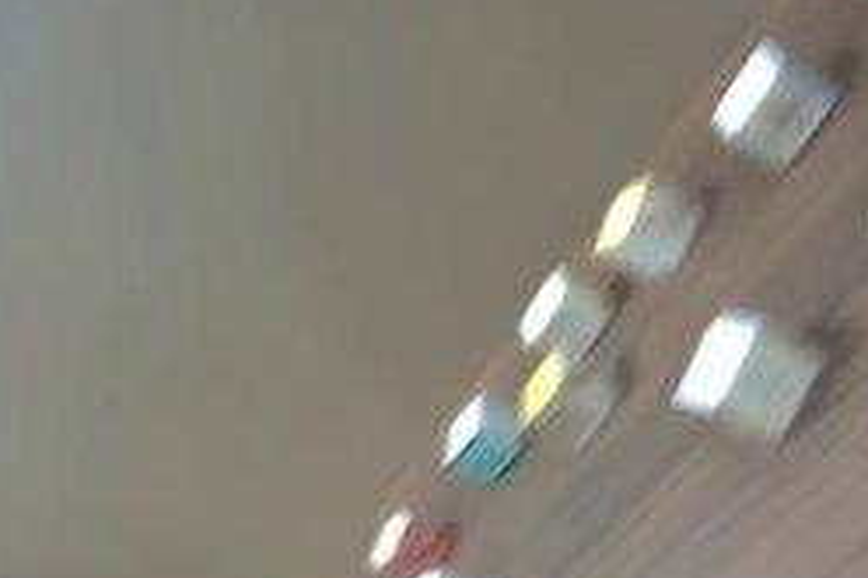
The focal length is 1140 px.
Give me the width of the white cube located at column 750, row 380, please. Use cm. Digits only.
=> 3.9
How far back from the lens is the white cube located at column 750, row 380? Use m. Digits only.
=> 0.380
